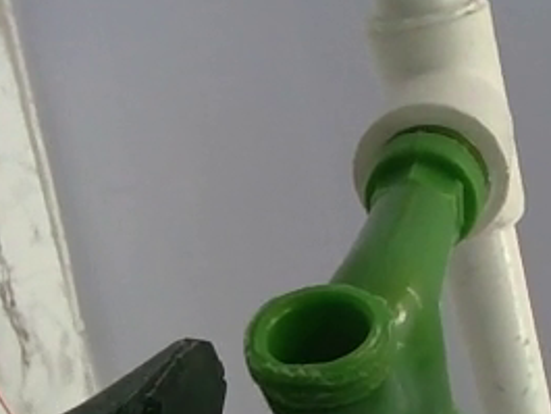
### which is deeper the point at [129, 340] or the point at [350, 340]
Return JSON.
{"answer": "point at [129, 340]"}

### distance camera the point at [475, 275]
I need it in metres. Return JSON.
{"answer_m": 0.232}

### Let me know the depth of the point at [229, 263]. I need it in metres. Return JSON.
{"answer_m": 0.699}

### Tell me the distance from the camera to the point at [294, 410]. I need it in metres. Return JSON.
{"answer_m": 0.109}

### How far does the point at [400, 279] lie from the point of view of this shot in metres? Return JSON.
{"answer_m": 0.136}

